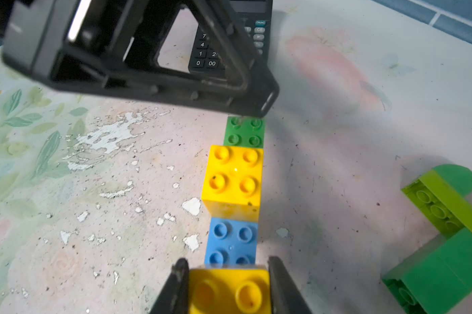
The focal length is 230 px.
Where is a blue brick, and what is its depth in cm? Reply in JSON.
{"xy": [231, 240], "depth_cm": 12.6}
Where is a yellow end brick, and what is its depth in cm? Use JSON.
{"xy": [229, 304], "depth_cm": 7.9}
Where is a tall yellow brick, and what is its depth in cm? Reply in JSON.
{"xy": [232, 180], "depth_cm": 12.2}
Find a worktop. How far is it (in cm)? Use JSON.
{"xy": [36, 225], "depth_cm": 26.1}
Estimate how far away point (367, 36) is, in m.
0.38
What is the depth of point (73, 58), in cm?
7.4
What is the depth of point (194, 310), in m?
0.08
